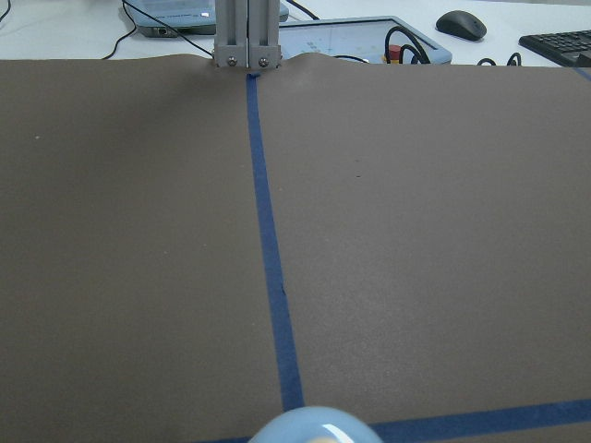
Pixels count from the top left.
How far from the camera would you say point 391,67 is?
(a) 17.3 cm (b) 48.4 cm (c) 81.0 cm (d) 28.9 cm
(b)
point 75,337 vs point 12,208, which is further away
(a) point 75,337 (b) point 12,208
(b)
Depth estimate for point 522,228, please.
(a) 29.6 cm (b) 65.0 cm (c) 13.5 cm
(a)
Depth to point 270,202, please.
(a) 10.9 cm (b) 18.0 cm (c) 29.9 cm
(c)
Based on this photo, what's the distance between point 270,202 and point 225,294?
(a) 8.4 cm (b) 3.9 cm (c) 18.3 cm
(a)
